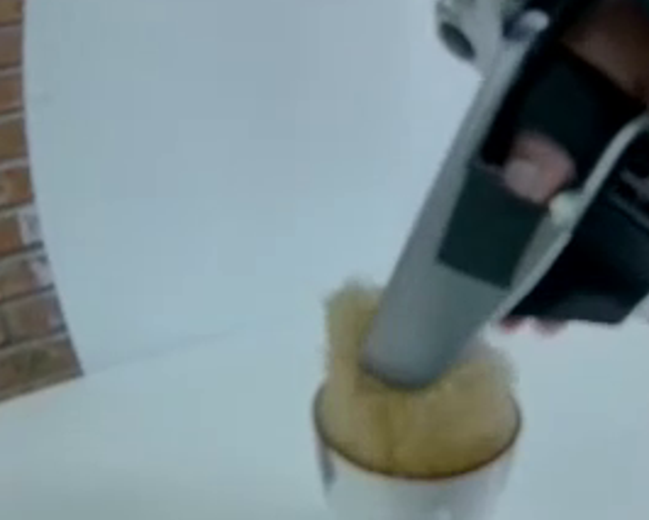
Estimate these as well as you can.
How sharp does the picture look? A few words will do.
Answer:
Blurry and soft
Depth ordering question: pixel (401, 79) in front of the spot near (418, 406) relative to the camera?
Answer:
no
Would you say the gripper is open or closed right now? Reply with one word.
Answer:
Closed
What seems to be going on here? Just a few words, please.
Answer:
Putting a grey tool into a cup, or taking it out
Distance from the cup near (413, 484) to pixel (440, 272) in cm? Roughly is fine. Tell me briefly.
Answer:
~6 centimetres
